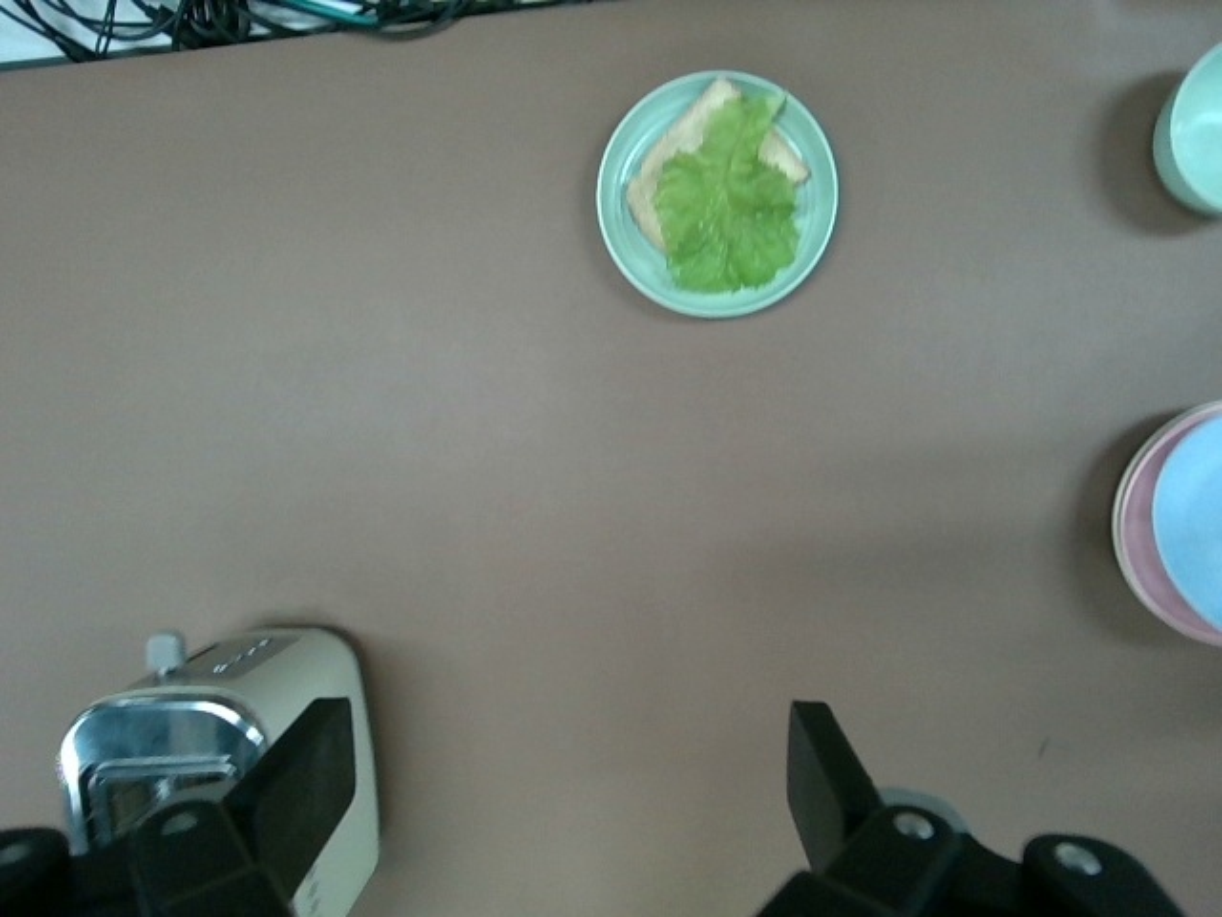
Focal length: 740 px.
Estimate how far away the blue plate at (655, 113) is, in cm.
61.6
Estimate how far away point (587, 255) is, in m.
0.64
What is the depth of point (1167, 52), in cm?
61.0
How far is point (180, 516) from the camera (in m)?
0.68
